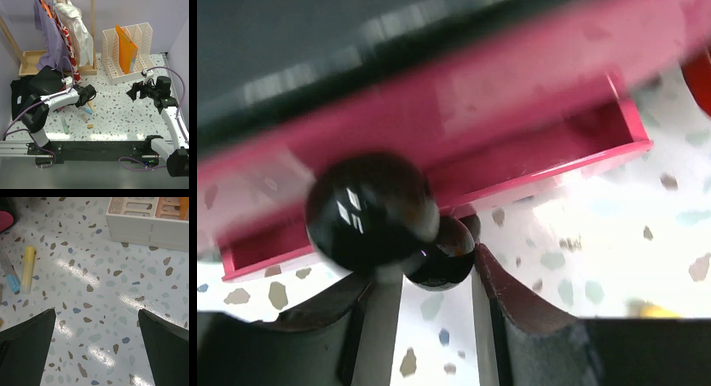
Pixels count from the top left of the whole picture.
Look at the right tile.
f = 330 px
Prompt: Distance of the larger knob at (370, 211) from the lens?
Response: 69 mm.

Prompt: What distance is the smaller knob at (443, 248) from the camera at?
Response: 124 mm.

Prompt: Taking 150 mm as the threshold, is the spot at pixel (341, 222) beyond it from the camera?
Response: No.

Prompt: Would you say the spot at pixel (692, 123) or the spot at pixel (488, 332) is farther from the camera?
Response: The spot at pixel (692, 123).

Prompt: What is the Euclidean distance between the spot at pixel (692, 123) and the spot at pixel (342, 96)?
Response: 236 mm.

